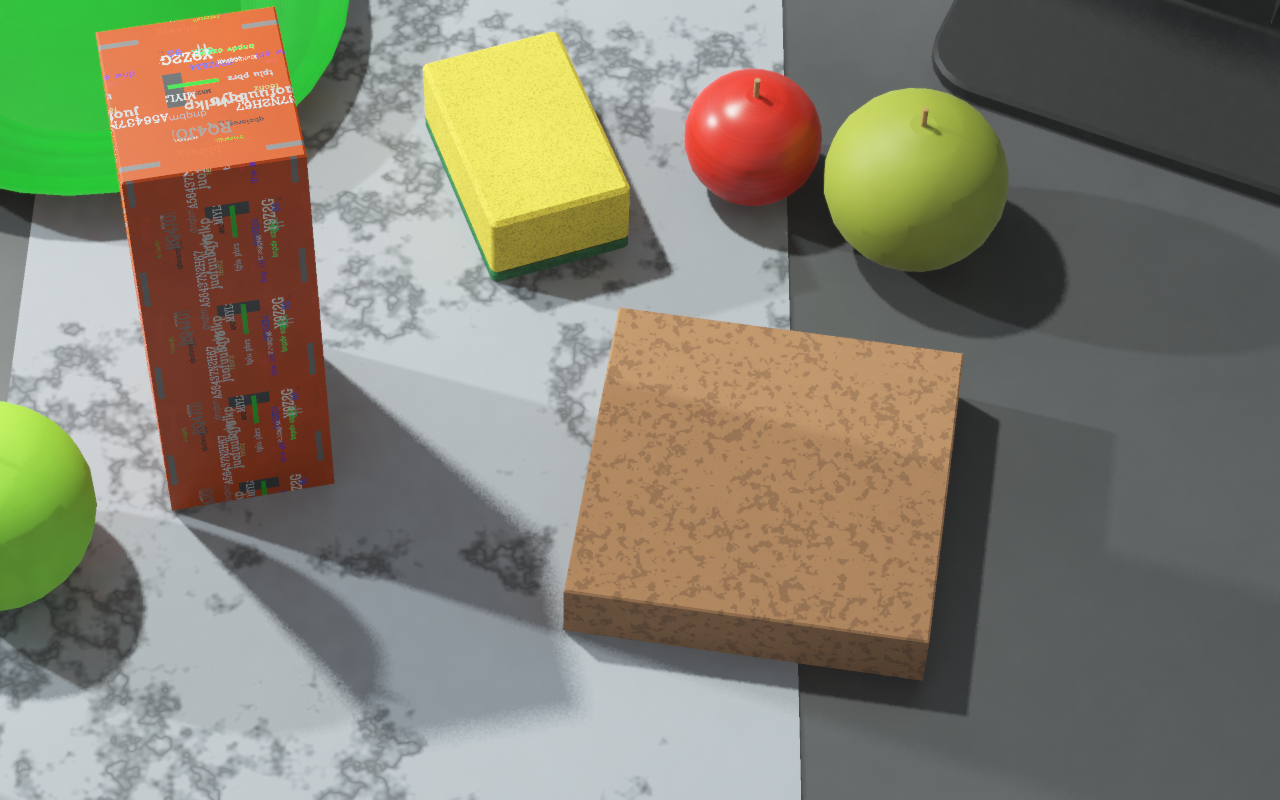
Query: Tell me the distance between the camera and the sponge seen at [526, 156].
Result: roughly 4.9 feet
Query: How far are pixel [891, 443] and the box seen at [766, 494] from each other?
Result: roughly 0.2 feet
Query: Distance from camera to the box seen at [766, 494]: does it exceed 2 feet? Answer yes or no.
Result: yes
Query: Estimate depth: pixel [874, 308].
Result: roughly 4.9 feet
